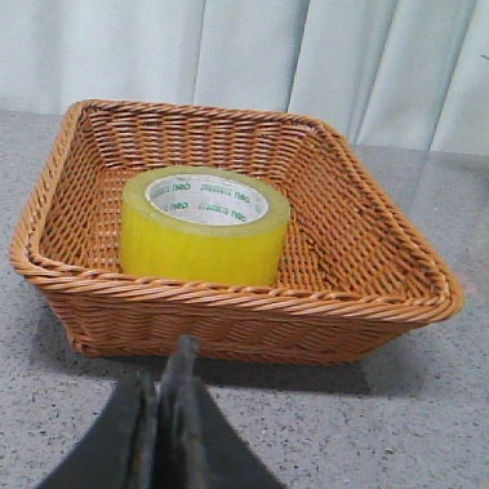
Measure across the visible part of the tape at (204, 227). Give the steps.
Actual span ≈ 10.3 cm
Opposite edges: (122, 217), (285, 232)
Span in pixels = √((285 − 122)² + (232 − 217)²) = 164 px
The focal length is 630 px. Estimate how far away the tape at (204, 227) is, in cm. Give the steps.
Depth = focal length × actual span / span in pixels = 630 × 10.3 / 164 = 39.6 cm
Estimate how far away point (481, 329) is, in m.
0.436
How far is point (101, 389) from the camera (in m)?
0.339
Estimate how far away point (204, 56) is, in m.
0.732
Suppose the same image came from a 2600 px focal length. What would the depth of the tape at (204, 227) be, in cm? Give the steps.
Depth = focal length × actual span / span in pixels = 2600 × 10.3 / 164 = 163.3 cm
